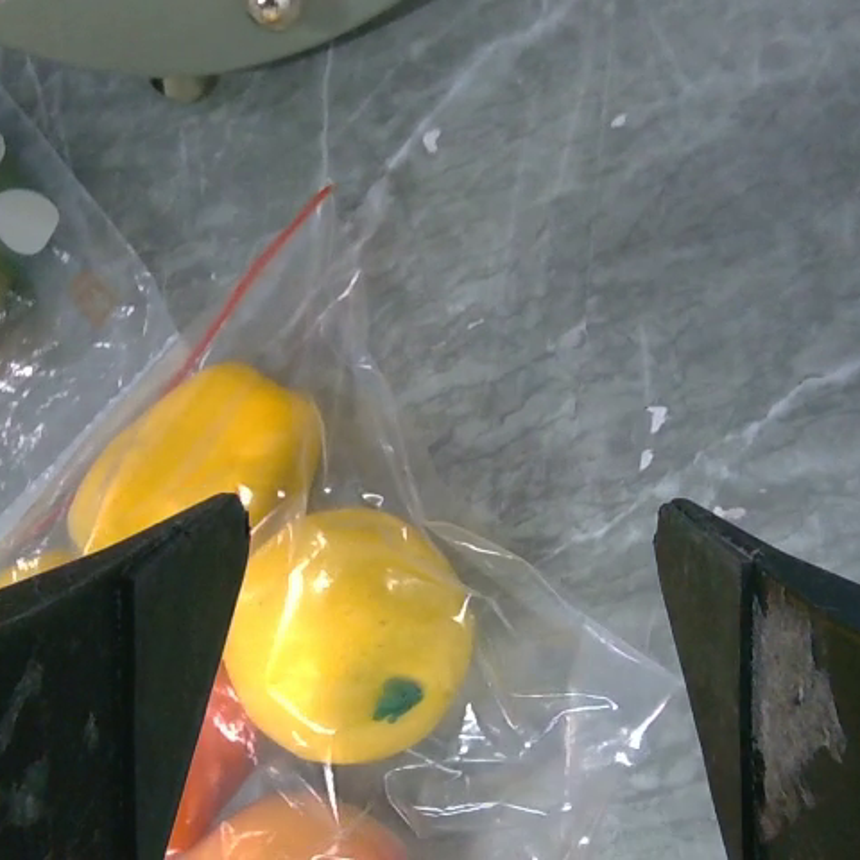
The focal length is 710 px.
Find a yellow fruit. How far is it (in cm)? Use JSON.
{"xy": [348, 629], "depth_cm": 20.0}
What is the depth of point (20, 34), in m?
0.26
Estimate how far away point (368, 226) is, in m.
0.30
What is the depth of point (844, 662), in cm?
7.3
